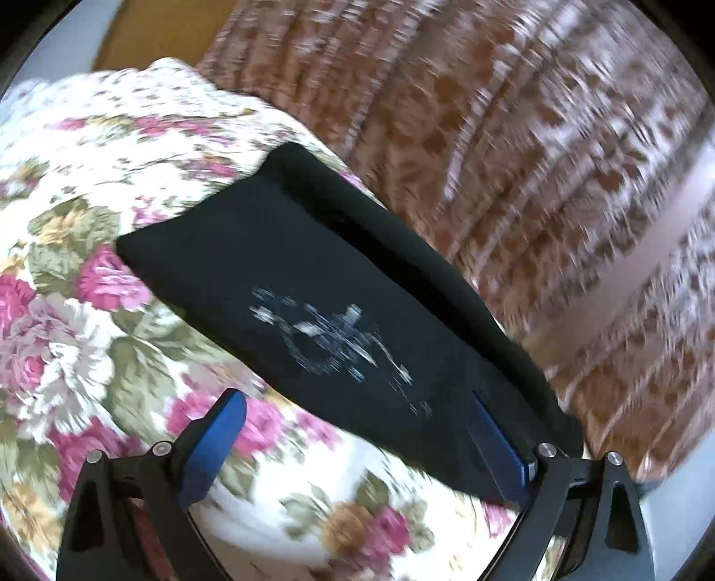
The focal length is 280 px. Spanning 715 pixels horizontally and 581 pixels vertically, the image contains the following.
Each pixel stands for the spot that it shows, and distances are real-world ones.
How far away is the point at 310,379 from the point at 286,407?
2.3 cm

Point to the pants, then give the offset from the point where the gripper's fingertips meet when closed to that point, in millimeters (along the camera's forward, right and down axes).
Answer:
[313, 304], offset (66, -29, -39)

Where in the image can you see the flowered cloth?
[90,313]

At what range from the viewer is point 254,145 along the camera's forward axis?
0.328m

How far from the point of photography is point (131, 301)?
0.115 metres

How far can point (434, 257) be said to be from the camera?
1.008ft

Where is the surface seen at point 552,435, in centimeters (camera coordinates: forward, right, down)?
(36.3, 35.9, 22.8)

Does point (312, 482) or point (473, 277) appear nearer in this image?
point (312, 482)

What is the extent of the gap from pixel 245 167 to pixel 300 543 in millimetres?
363

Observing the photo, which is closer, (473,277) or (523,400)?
(523,400)

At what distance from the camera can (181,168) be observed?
0.212 meters

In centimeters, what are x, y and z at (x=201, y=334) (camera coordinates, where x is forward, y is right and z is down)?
(13.7, -8.6, 1.4)

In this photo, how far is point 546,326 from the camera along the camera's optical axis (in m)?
0.499

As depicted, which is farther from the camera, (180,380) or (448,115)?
(448,115)

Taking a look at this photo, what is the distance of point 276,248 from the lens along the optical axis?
21.1 cm

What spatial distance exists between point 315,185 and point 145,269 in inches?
7.85

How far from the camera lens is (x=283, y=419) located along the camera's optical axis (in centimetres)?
13.7

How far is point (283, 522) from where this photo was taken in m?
0.098

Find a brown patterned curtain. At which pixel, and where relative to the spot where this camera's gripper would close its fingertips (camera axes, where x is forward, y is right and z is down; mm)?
(536, 157), offset (208, 314, -298)

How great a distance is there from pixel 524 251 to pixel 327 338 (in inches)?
18.69
